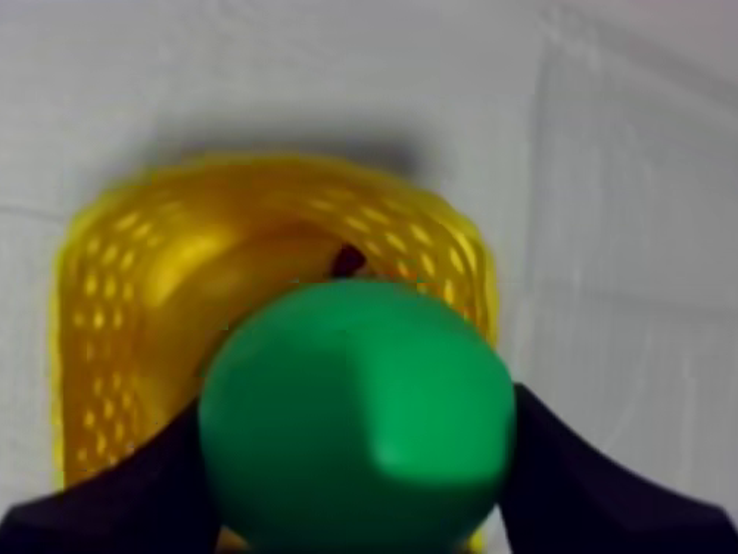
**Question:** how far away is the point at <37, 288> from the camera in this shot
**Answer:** 11.0 inches.

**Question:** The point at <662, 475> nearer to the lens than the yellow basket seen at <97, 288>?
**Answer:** No.

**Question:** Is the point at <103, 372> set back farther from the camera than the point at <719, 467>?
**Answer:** No.

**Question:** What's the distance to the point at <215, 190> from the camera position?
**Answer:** 9.0 inches.

